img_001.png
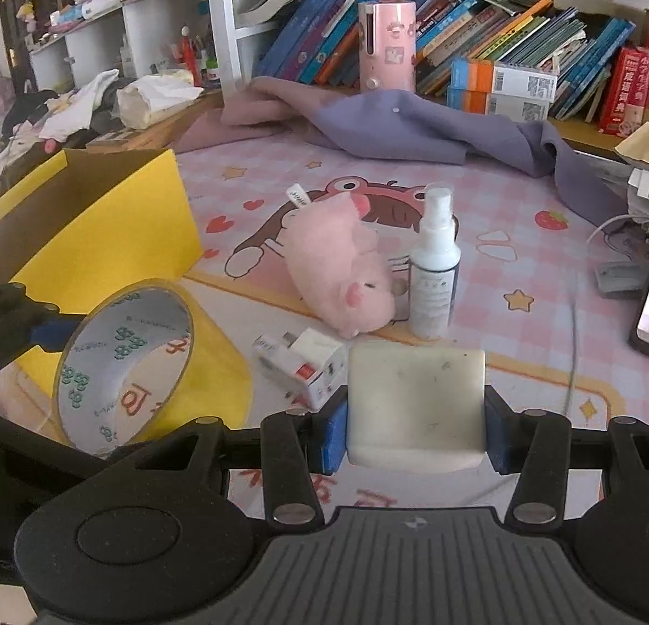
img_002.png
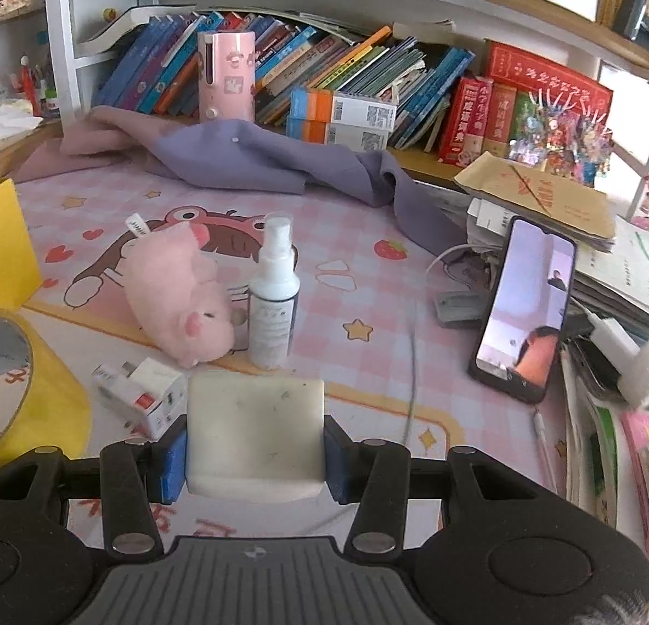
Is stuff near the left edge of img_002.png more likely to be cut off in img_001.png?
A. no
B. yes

A.

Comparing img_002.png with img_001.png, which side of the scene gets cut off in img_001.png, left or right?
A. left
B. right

B.

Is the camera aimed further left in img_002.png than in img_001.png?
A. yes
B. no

B.

